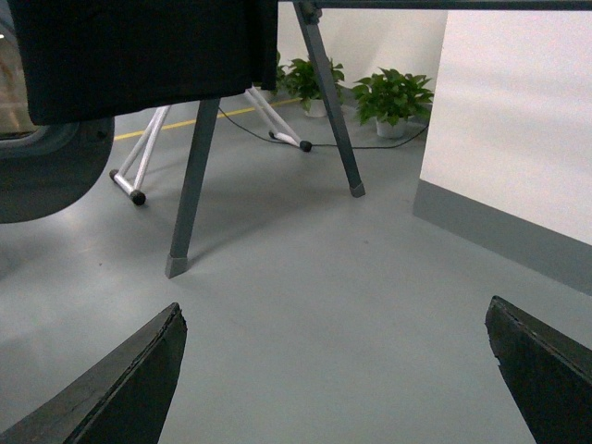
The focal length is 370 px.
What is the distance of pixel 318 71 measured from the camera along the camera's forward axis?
1.03m

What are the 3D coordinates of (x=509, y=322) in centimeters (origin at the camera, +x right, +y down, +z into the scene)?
(5.3, 2.4, 9.1)

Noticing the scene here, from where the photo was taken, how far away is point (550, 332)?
0.08 meters

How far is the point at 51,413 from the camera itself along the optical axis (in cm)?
6.5

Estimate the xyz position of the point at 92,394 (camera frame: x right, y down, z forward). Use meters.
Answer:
(-0.038, 0.031, 0.068)

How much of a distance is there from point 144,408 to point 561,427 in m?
0.09

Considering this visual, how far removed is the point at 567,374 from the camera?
0.07 m

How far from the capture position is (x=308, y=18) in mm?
960

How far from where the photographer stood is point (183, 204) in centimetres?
89.1

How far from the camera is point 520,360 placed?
8.6 centimetres

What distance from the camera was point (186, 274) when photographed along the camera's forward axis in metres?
0.96

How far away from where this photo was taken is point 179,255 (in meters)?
0.95

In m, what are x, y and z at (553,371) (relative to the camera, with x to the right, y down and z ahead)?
(0.054, 0.030, 0.076)
